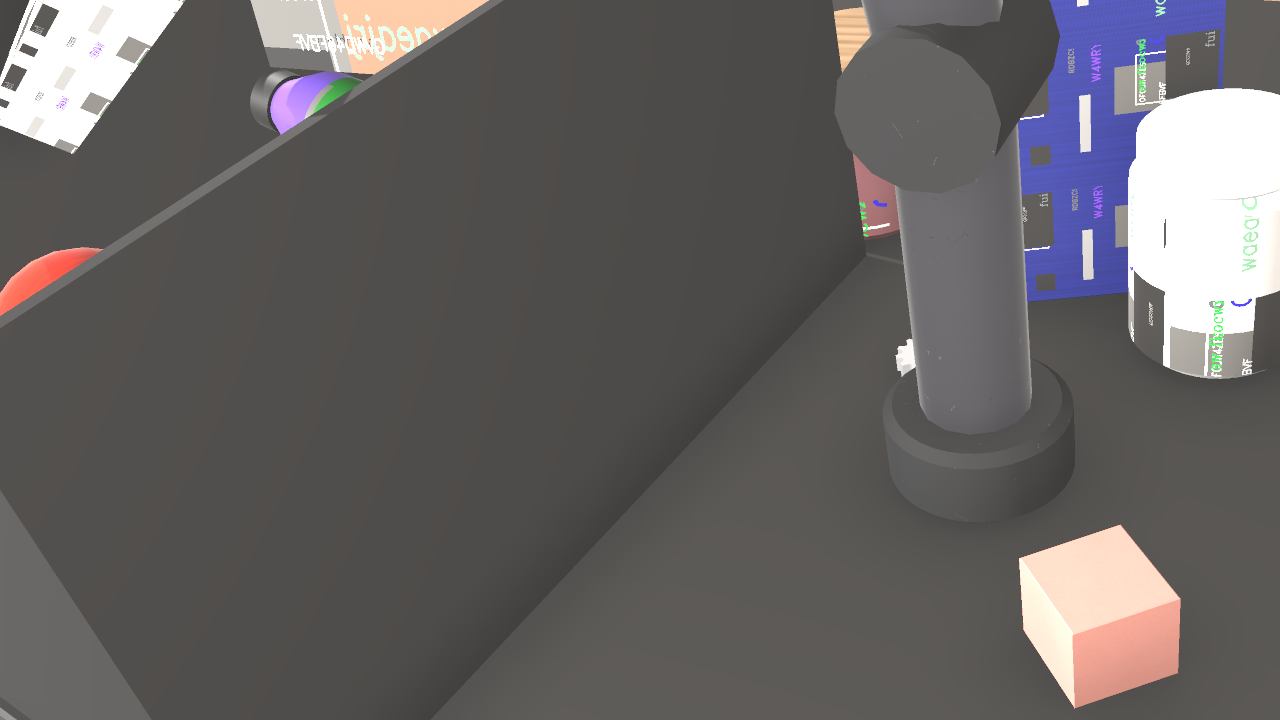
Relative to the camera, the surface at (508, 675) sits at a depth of 50.4 cm.
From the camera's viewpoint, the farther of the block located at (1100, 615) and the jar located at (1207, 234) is the jar.
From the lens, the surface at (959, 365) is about 48.5 cm away.
